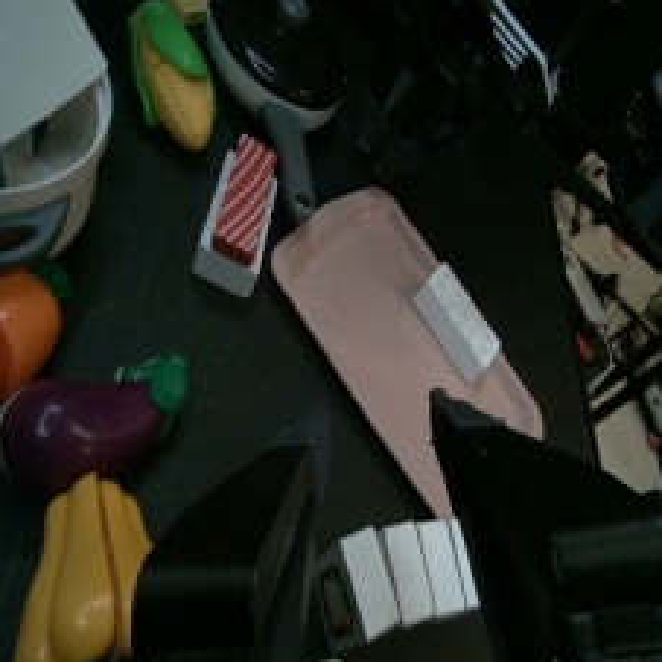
Which way would a fan aimed from the red-striped card at column 243, row 208 at the small white block at column 459, row 328 push the air, right or left as seen by the camera?
Right.
A gripper sweeps horizontally across the image from the right edge to the left edge. Which does it pass first, the small white block at column 459, row 328 or the red-striped card at column 243, row 208?
The small white block.
